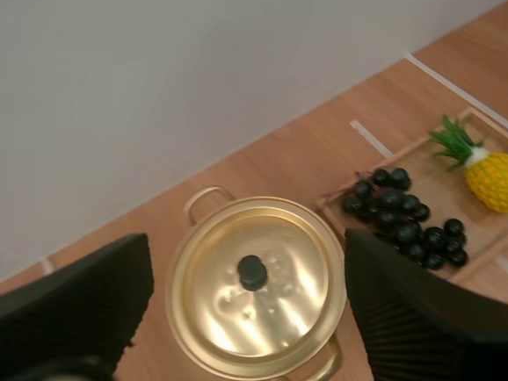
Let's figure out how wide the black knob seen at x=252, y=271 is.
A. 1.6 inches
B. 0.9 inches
B.
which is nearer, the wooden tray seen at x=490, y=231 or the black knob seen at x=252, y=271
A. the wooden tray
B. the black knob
B.
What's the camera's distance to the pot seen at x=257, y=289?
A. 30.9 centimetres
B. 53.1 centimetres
A.
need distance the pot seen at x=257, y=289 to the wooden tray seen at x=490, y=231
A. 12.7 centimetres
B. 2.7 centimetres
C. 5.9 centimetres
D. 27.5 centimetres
D.
